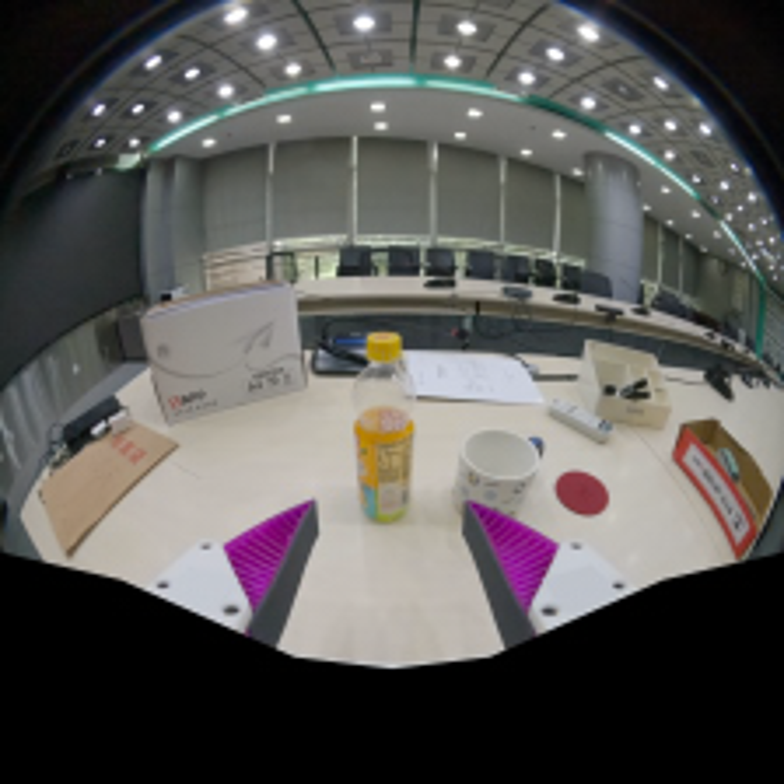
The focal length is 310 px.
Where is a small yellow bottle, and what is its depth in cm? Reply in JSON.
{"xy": [386, 397], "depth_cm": 26.5}
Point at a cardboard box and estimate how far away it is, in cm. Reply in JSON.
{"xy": [215, 351], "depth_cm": 49.3}
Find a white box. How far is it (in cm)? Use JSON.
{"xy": [603, 362], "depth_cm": 55.3}
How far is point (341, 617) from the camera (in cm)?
22.4
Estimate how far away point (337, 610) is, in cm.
23.1
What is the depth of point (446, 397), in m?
0.591
